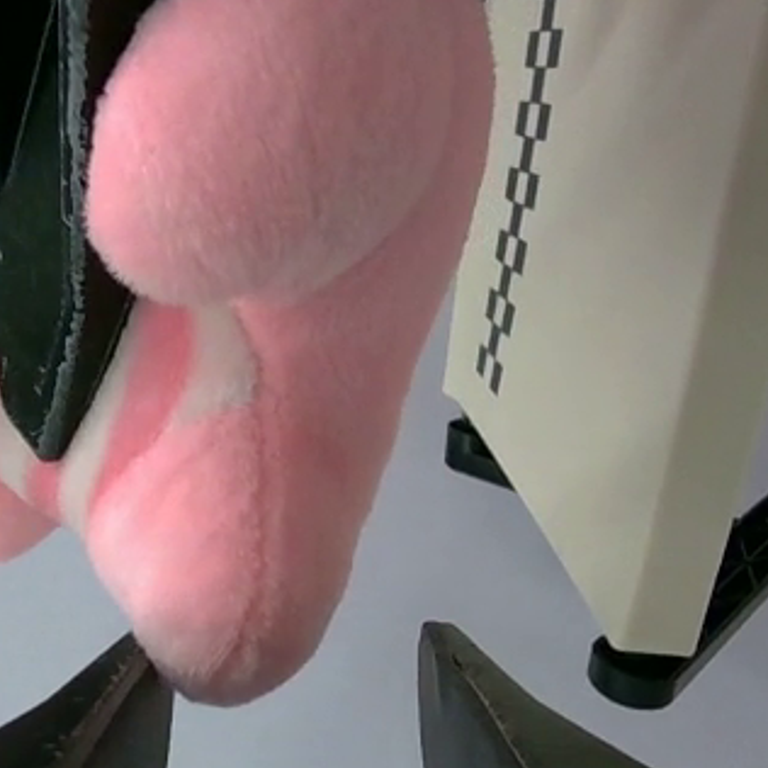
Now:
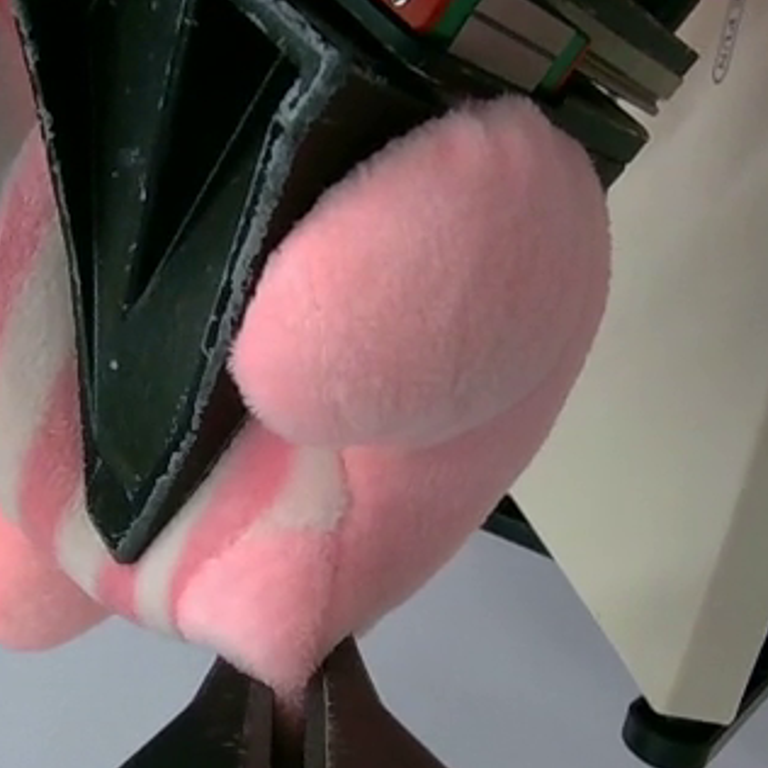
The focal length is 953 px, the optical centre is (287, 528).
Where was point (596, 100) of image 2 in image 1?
moved
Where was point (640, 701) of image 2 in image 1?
[601, 639]
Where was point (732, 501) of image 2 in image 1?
[674, 422]
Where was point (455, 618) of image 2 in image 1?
[448, 564]
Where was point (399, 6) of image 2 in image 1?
out of view
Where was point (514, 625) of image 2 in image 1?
[508, 567]
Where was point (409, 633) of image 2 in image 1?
[402, 582]
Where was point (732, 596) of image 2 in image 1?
[683, 522]
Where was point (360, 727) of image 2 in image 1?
on the gripper
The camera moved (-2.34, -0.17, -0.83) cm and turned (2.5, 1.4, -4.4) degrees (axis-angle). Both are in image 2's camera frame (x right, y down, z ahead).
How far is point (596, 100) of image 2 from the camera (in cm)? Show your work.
Match in image 1: it moved, so can't triangulate
Depth ≈ 12.3 cm
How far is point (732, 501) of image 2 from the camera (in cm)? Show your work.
Match in image 1: (674, 422)
Lens distortion: small
Corrected for the turn = (674, 422) rotated by (-2.5, -1.4, 4.4) degrees = (651, 493)
Parallax in x = 651 - 732 = -81 px
Pixels from centre = 651 - 287 = 364 px
Depth = (focal length × move right - pixels from centre × move ahead) / parallax = (953 × (-2.34) - 364 × (-0.83)) / (-81) = (-2230.02 - (-302.12)) / (-81) = -1927.9 / (-81) = 23.8 cm
